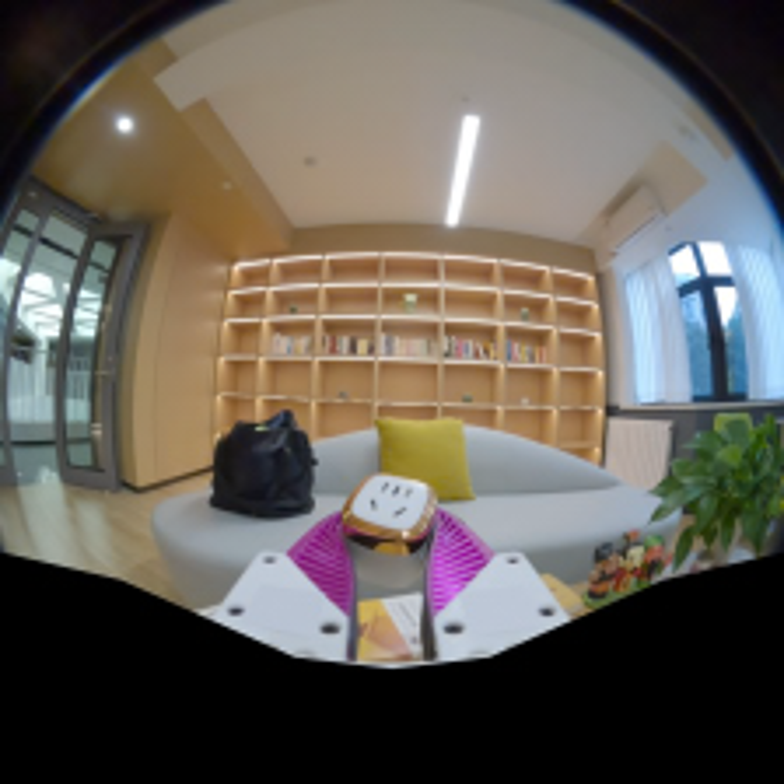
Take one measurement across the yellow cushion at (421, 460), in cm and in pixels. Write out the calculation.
True size ≈ 36.2 cm
Opposite edges: (383, 460), (467, 460)
Apparent size = 467 − 383 = 84 px
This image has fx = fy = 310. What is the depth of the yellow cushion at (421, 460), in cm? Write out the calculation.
Depth = focal length × true size ÷ apparent size = 310 × 36.2 ÷ 84 = 133.6 cm
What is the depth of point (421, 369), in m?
2.822
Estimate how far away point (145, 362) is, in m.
1.669
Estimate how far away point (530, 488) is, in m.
1.290
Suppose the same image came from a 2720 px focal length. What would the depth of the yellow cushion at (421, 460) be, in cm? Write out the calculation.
Depth = focal length × true size ÷ apparent size = 2720 × 36.2 ÷ 84 = 1172.2 cm
